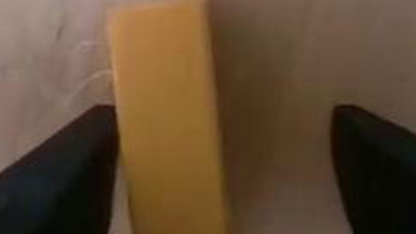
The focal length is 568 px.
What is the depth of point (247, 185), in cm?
10.9
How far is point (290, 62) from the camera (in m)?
0.105
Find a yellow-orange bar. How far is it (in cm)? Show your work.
Location: (172, 175)
Endpoints: (124, 180), (223, 170)
Span in the image = √((223 − 124)² + (180 − 170)²) = 100 px
True span ≈ 1.5 cm
Distance = focal length × true span / span in the image = 568 × 1.5 / 100 = 8.5 cm
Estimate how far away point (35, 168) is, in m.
0.078
